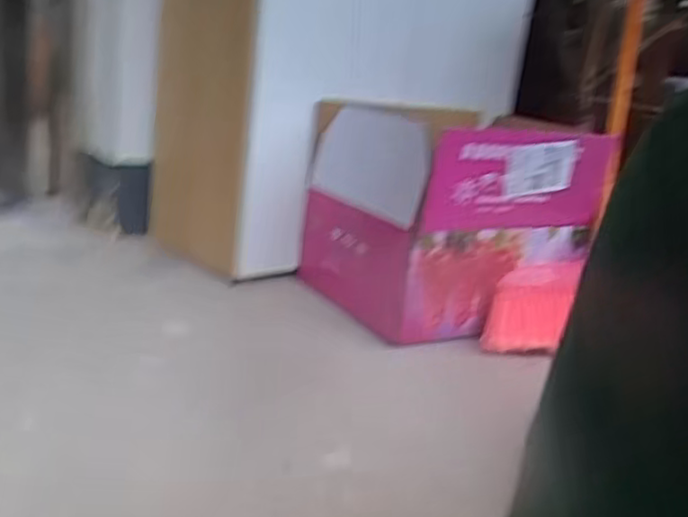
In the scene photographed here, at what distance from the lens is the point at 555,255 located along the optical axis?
1132 millimetres

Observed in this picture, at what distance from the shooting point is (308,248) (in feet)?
3.814

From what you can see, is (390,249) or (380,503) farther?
(390,249)

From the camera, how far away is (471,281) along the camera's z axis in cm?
105.6

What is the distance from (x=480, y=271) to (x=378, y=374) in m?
0.213

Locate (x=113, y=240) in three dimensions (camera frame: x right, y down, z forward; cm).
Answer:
(-40.9, -3.3, 125.2)

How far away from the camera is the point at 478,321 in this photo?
1.091 meters

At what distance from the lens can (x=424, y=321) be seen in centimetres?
103.6

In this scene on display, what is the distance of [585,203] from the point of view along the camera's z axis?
1.141m

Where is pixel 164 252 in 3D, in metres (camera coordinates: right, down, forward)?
(-0.317, -0.010, 1.246)

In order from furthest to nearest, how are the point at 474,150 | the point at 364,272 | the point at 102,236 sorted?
the point at 102,236, the point at 364,272, the point at 474,150

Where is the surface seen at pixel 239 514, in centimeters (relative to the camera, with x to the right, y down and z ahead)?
(-9.4, 23.1, 64.1)

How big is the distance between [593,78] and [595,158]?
0.267 meters

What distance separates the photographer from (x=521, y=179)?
3.454 ft

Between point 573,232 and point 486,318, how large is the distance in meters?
0.205

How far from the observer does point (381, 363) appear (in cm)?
102.6

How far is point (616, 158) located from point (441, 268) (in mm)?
368

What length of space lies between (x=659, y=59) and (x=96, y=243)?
3.841ft

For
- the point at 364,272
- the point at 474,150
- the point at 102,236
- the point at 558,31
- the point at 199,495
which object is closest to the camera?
the point at 199,495

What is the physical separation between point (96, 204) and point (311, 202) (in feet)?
1.551

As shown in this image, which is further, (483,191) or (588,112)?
(588,112)

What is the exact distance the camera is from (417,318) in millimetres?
1024
